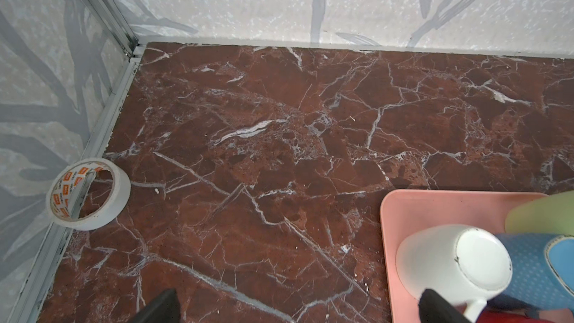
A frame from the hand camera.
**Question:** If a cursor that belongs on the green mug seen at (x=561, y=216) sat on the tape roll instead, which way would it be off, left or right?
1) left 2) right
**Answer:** 1

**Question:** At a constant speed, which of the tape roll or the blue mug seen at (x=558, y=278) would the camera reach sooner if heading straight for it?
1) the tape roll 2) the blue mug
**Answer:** 2

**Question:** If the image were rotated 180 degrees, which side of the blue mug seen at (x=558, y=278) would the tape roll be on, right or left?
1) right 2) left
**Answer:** 1

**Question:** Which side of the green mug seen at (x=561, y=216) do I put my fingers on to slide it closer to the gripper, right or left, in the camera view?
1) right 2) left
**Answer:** 1

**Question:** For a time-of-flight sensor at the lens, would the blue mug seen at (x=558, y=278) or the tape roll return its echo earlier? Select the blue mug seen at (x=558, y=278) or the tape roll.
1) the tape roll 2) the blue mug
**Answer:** 2

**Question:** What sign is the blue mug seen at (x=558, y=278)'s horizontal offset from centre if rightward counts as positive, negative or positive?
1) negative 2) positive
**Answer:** 2

